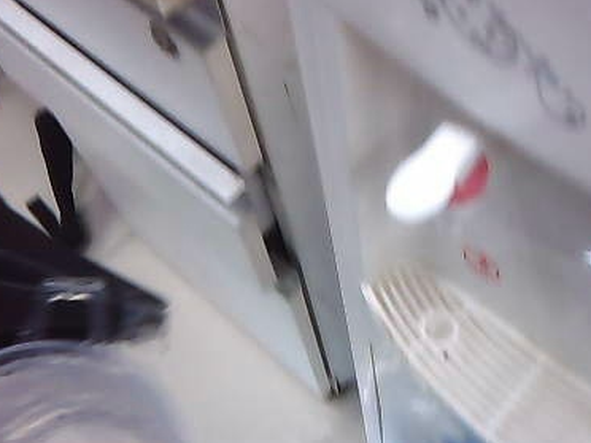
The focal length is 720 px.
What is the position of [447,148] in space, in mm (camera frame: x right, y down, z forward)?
(53, -26, 249)

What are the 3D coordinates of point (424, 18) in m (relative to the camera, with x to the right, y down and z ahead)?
(0.041, -0.065, 0.230)

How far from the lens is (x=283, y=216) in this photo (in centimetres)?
61.5

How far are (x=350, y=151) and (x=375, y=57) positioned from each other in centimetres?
6.4

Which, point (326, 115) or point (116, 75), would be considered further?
point (116, 75)

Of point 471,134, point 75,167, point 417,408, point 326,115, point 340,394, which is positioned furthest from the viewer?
point 75,167

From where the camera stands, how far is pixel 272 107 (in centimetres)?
50.0

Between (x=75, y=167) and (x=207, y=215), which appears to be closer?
(x=207, y=215)

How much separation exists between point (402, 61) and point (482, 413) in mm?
244

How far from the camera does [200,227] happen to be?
2.399ft

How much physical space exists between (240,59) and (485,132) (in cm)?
24.4

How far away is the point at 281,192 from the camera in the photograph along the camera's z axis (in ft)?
1.90

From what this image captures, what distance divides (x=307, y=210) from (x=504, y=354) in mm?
231

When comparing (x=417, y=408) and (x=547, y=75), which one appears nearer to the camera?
(x=547, y=75)

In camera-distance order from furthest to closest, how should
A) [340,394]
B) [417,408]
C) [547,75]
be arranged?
1. [340,394]
2. [417,408]
3. [547,75]

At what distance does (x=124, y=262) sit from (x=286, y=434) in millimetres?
410

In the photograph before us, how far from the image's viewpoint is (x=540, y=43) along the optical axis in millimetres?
197

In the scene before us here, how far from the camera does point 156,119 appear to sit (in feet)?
1.99

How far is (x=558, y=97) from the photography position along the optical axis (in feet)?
0.67

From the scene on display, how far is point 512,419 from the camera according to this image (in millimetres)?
410

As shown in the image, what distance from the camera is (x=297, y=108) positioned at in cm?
50.7

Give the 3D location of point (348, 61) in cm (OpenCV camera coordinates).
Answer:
(2.1, -6.4, 28.8)

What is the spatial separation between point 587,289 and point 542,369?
0.10 metres
